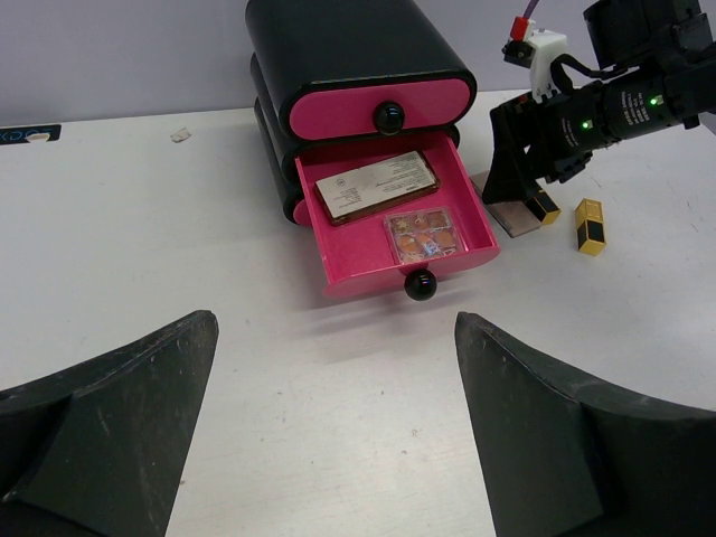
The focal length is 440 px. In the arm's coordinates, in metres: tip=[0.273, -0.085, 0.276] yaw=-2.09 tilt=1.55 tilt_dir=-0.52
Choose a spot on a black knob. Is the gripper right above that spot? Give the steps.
Black knob: pixel (388, 118)
Where the gripper would land: (310, 492)
Gap right in the picture ≈ 0.049 m
Gap up in the picture ≈ 0.277 m
Picture right, in the arm's axes = (cos(yaw), sin(yaw)) = (cos(-2.09), sin(-2.09)) = (-0.496, -0.868)
Picture up, in the arm's axes = (-sin(yaw), cos(yaw)) = (0.868, -0.496)
Move = gap right × picture right + gap up × picture up = 0.049 × (-0.496, -0.868) + 0.277 × (0.868, -0.496) = (0.216, -0.180) m
Target = tip + move = (0.273, -0.085) + (0.216, -0.180) = (0.489, -0.265) m
Distance to move = √(0.216² + (-0.180)²) = 0.281 m
Lined up (within 0.02 m)? 0.281 ≥ 0.02, so no
